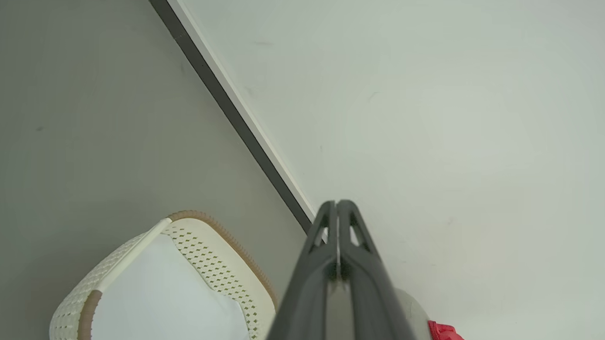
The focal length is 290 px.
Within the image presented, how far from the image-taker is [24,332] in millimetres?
351

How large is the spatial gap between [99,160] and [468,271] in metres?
0.987

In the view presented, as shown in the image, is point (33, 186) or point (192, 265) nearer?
point (33, 186)

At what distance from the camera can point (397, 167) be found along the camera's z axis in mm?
728

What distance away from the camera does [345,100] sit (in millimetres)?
680

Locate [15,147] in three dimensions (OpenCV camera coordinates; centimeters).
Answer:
(-38.7, -3.1, 40.8)

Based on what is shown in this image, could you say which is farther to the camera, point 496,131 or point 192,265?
point 496,131

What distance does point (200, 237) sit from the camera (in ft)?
1.556

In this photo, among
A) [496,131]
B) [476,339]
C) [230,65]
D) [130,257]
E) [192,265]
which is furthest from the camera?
[476,339]

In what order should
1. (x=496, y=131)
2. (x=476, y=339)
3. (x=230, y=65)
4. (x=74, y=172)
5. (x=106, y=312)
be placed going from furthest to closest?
(x=476, y=339)
(x=230, y=65)
(x=496, y=131)
(x=74, y=172)
(x=106, y=312)

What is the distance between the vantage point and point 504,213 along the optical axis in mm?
704

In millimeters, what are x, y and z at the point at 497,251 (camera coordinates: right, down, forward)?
(578, 241, 772)

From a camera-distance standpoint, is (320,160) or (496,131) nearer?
(496,131)

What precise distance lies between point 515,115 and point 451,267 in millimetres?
512

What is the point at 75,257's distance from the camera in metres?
0.422

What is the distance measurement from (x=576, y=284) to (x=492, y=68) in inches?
29.16

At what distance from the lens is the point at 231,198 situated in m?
0.720

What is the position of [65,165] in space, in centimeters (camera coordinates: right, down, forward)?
(-35.3, -0.7, 45.1)

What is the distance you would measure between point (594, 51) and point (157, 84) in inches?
34.47

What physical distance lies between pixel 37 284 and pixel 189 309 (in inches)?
8.06

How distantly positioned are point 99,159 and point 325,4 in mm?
505

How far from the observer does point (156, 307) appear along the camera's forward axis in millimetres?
440

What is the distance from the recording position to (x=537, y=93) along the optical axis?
1.795ft
